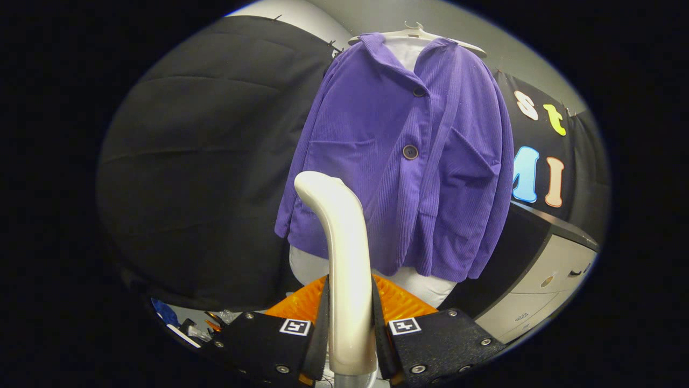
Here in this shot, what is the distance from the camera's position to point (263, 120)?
2.110ft

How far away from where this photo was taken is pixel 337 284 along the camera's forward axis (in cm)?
11.1

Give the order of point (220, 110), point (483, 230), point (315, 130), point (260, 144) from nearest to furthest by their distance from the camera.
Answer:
point (483, 230), point (315, 130), point (220, 110), point (260, 144)

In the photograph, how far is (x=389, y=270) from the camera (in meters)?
0.218

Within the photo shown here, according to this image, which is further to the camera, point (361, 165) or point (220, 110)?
point (220, 110)

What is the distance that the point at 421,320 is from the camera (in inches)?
2.44

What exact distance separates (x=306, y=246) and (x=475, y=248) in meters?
0.292

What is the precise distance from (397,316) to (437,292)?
0.222 m

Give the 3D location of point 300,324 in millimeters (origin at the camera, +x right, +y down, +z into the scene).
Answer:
(-24, 68, 62)

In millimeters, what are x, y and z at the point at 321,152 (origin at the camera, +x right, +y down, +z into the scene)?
(-50, -96, 296)

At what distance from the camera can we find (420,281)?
0.784ft

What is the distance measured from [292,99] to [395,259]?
893mm

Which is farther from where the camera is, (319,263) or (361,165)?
(319,263)

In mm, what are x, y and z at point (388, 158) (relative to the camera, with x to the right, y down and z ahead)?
(56, -70, 244)

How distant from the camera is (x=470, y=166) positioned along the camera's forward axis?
18.8 cm

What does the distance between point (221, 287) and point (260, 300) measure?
0.331 meters

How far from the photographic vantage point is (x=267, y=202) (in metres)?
0.795

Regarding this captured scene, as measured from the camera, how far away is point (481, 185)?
198mm

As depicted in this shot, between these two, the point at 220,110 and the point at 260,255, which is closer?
the point at 220,110

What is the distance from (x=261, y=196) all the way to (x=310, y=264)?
0.575 metres

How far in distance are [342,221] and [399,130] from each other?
189 millimetres

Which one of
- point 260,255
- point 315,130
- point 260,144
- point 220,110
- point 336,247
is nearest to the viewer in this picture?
point 336,247

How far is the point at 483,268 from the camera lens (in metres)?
0.219
